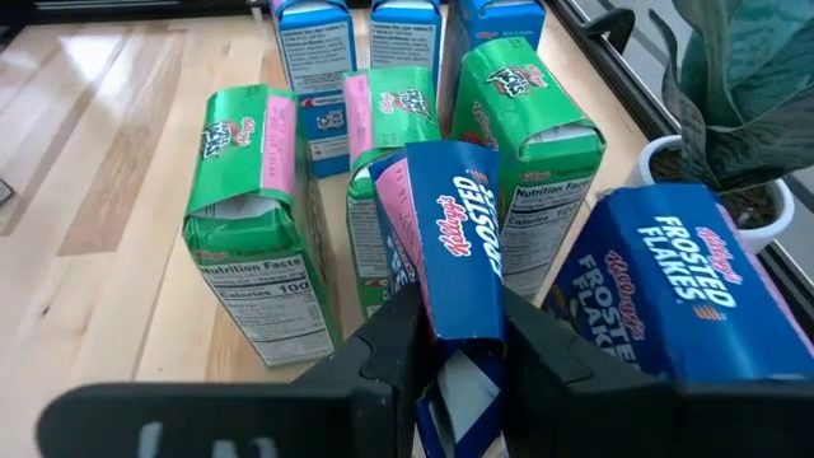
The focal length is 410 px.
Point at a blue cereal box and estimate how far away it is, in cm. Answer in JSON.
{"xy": [405, 19], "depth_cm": 23.0}
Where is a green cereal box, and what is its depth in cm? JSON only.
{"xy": [518, 116], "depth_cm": 15.5}
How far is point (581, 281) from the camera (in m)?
0.145
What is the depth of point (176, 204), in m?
0.335
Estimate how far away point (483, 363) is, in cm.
8.0
